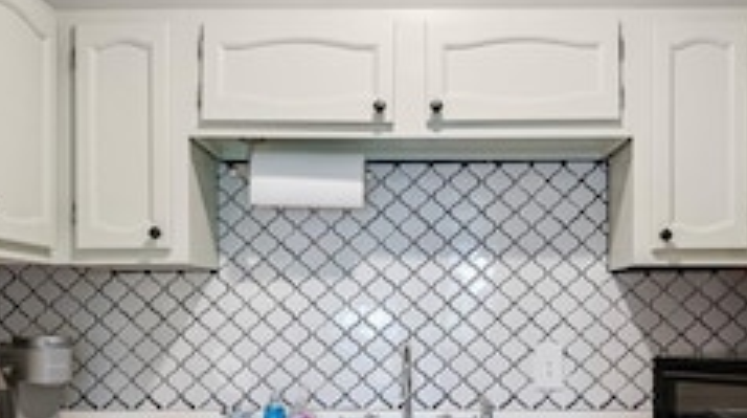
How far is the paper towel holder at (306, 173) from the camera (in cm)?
220.7
